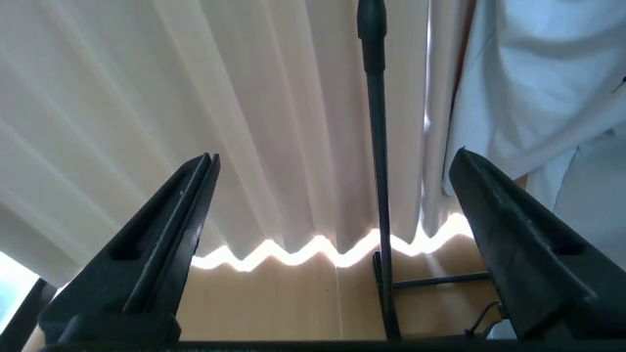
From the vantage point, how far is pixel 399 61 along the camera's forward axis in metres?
0.563

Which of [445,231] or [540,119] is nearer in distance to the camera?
[540,119]

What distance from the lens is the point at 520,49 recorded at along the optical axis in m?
0.418

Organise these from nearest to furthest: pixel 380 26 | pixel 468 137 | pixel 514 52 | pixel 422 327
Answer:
pixel 380 26 → pixel 514 52 → pixel 468 137 → pixel 422 327

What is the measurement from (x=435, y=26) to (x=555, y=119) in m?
0.226

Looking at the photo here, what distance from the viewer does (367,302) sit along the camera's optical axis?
2.909 ft

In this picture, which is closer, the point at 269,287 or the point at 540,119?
the point at 540,119

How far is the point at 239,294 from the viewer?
3.230 feet

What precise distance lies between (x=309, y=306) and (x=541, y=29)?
0.822 m

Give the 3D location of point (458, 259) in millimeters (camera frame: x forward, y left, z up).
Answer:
(910, -424, -243)

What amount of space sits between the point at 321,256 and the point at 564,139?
0.729m

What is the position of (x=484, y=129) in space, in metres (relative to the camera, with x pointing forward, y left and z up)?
(0.561, -0.308, 0.081)

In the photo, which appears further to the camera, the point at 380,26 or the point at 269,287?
the point at 269,287

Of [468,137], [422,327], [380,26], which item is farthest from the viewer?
[422,327]

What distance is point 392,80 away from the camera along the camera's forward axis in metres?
0.597

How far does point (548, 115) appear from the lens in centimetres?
44.9

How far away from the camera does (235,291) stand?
0.994m

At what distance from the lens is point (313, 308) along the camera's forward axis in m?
0.908

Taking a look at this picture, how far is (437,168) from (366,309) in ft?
1.444

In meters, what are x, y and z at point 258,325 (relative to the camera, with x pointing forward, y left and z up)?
(0.909, 0.152, -0.433)

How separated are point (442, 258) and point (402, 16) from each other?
69.0 cm

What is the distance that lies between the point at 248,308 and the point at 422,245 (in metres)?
0.557

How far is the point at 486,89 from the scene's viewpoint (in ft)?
1.699
